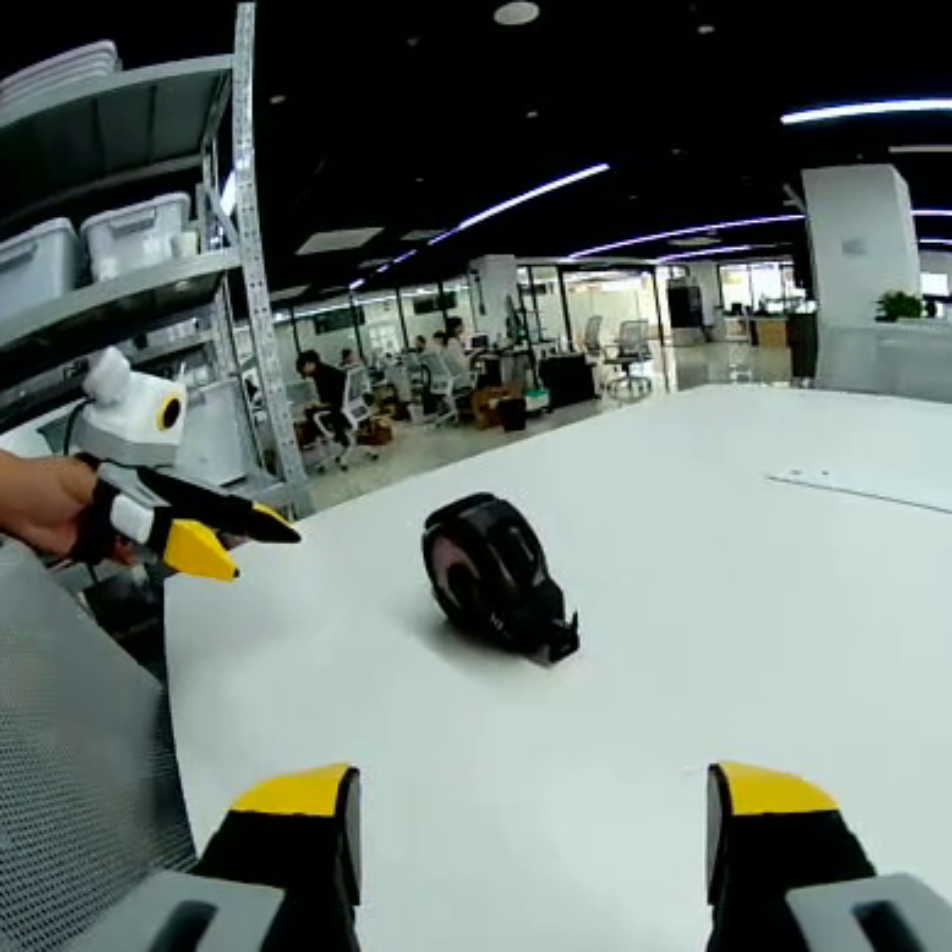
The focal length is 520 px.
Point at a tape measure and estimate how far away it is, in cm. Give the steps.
Pixel: (495, 573)
Endpoints: (455, 503), (527, 653)
Size in pixels = √((527 − 455)² + (653 − 503)²) = 166 px
Actual size ≈ 9.7 cm
Distance from the camera = focal length × actual size / size in pixels = 520 × 9.7 / 166 = 30.4 cm
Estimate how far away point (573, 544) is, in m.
0.434
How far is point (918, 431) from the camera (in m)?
0.607
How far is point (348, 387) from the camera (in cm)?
398.7
